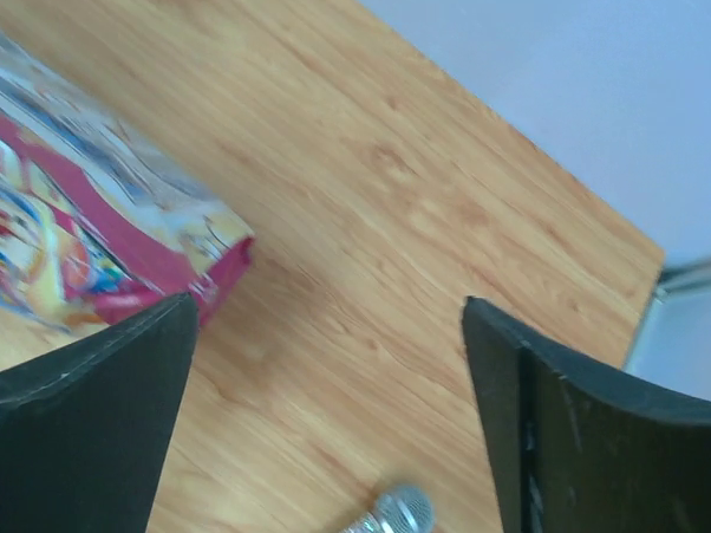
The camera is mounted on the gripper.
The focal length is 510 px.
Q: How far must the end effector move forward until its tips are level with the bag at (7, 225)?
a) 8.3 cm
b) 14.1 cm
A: a
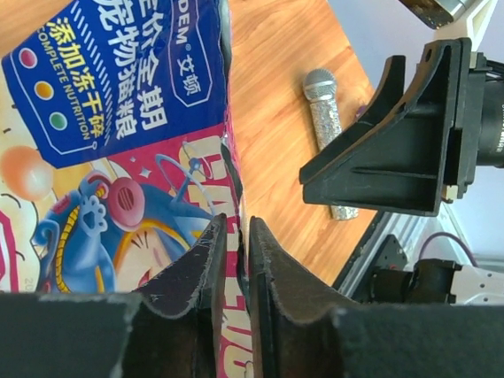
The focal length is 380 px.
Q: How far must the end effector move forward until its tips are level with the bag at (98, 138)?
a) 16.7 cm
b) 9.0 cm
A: b
